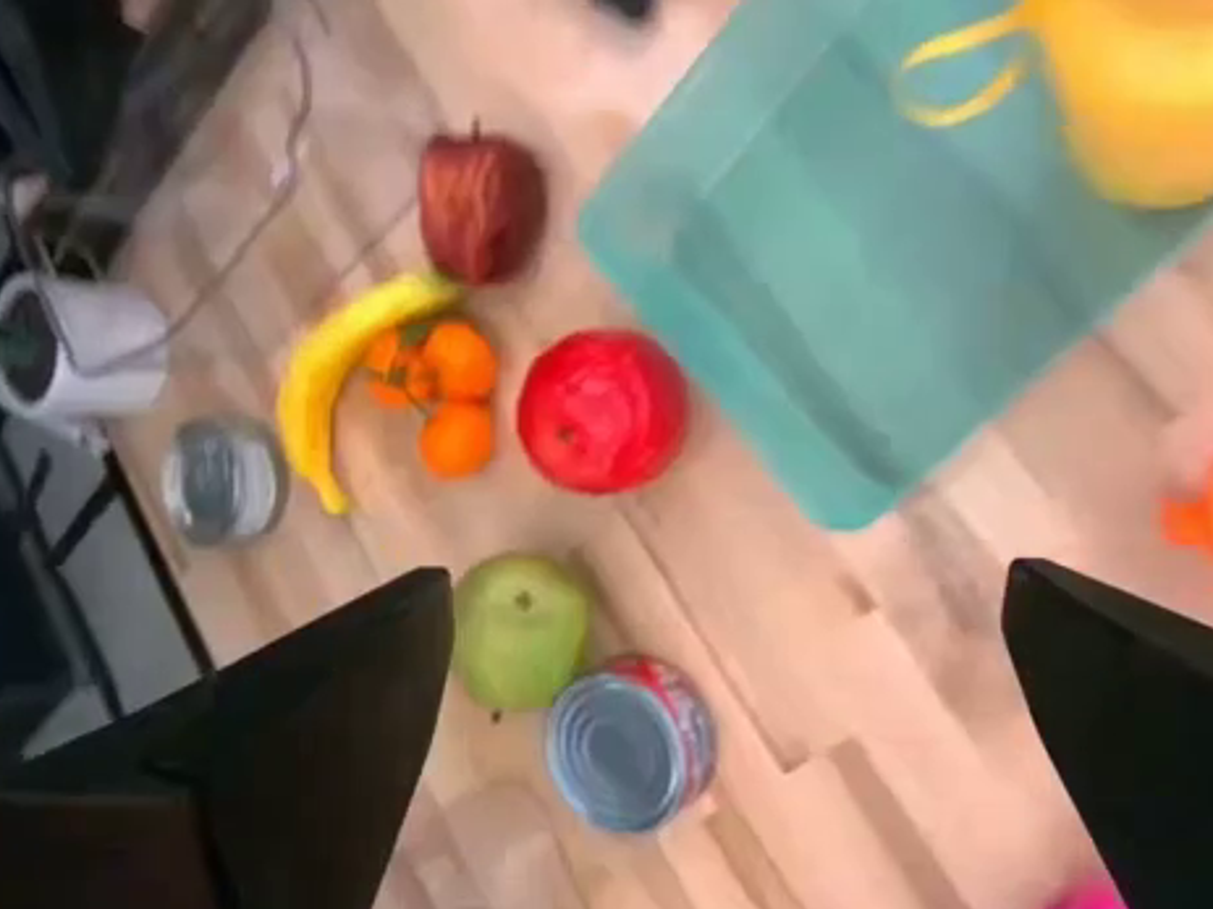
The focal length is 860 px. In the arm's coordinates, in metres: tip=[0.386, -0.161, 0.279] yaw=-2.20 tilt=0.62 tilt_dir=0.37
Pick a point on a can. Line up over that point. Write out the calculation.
Can: pixel (630, 729)
Going straight down, the gripper lands at: (1043, 494)
Offset right in the image ~ -0.182 m
Offset up in the image ~ -0.122 m
Image right, in the arm's axes = (cos(yaw), sin(yaw)) = (cos(-2.20), sin(-2.20)) = (-0.589, -0.808)
Image up, in the arm's axes = (-sin(yaw), cos(yaw)) = (0.808, -0.589)
Move = offset right * image right + offset up * image up = -0.182 * (-0.589, -0.808) + (-0.122) * (0.808, -0.589) = (0.009, 0.219) m
Goal = tip + move = (0.386, -0.161) + (0.009, 0.219) = (0.395, 0.058) m
Length of the move = sqrt(0.009**2 + 0.219**2) = 0.219 m
Already lined up (within 0.02 m)? 0.219 >= 0.02, so no
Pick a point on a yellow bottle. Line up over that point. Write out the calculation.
Yellow bottle: pixel (1182, 74)
Going straight down, the gripper lands at: (1043, 494)
Offset right in the image ~ 0.047 m
Offset up in the image ~ 0.109 m
Image right, in the arm's axes = (cos(yaw), sin(yaw)) = (cos(-2.20), sin(-2.20)) = (-0.589, -0.808)
Image up, in the arm's axes = (-sin(yaw), cos(yaw)) = (0.808, -0.589)
Move = offset right * image right + offset up * image up = 0.047 * (-0.589, -0.808) + 0.109 * (0.808, -0.589) = (0.060, -0.102) m
Goal = tip + move = (0.386, -0.161) + (0.060, -0.102) = (0.446, -0.263) m
Length of the move = sqrt(0.060**2 + (-0.102)**2) = 0.118 m
Already lined up (within 0.02 m)? 0.118 >= 0.02, so no
